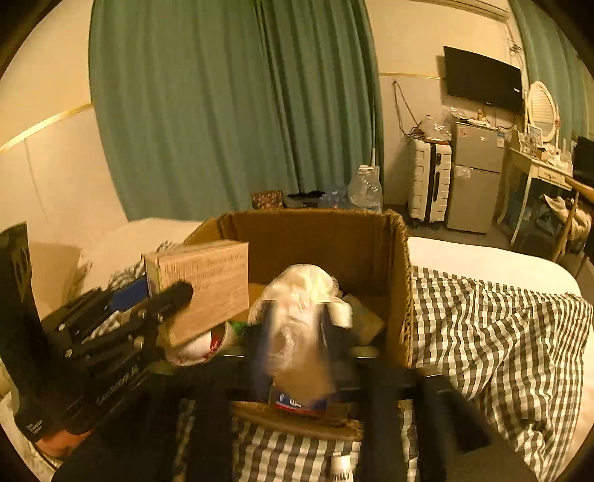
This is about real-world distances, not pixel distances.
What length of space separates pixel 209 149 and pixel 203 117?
0.208m

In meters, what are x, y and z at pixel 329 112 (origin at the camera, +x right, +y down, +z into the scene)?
(0.279, -1.154, 1.673)

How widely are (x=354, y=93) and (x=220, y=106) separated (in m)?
1.071

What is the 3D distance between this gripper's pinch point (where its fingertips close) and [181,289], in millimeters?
83

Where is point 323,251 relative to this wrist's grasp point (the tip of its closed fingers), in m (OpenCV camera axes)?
(0.035, -0.034, 0.177)

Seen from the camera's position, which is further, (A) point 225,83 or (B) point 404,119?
(B) point 404,119

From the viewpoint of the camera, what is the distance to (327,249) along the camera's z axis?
0.304m

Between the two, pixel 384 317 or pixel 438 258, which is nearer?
pixel 384 317

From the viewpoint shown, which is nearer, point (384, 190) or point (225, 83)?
point (225, 83)

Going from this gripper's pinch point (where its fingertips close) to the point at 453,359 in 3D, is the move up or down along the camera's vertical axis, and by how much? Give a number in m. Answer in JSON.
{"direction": "down", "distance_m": 0.103}

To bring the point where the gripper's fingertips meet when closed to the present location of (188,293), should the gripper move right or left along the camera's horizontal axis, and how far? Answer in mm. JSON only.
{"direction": "left", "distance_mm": 78}

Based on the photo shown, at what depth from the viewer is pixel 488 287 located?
0.910 feet

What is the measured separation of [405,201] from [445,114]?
2.814 ft

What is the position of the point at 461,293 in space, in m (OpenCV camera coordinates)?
(0.250, 0.066, 0.278)

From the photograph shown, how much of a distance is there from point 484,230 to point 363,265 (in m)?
1.643

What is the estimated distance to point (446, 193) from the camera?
1284mm

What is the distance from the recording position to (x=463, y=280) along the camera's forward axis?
29.3cm

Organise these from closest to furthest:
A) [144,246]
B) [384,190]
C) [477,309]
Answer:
[477,309] < [144,246] < [384,190]

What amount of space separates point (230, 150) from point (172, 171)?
1.431 ft

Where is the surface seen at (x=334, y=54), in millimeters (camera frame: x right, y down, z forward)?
(307, -1600, 1347)

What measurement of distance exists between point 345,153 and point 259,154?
2.440 ft

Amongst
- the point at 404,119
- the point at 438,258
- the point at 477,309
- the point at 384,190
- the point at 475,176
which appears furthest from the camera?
the point at 384,190

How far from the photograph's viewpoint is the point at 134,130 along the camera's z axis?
0.721 metres

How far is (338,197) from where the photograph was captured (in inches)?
62.49

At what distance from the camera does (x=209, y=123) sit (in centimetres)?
114.2

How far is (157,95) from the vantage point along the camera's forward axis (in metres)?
0.768

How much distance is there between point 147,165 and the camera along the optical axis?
0.840 metres
